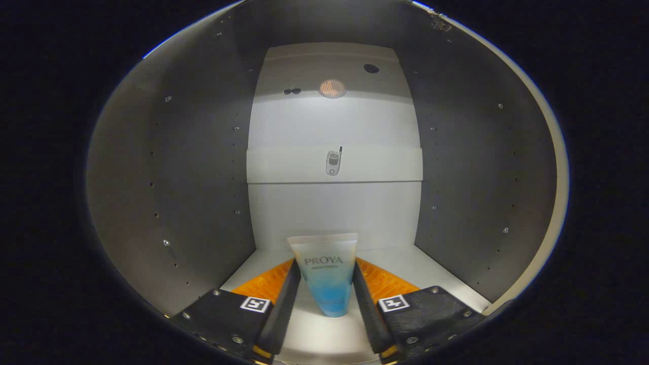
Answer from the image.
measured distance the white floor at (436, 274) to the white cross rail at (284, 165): 34 cm
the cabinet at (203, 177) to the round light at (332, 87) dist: 30 cm
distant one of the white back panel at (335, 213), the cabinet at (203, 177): The white back panel
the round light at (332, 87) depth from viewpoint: 28 cm
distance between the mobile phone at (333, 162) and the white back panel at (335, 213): 10 cm
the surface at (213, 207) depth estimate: 19 cm
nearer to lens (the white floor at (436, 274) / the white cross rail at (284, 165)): The white floor
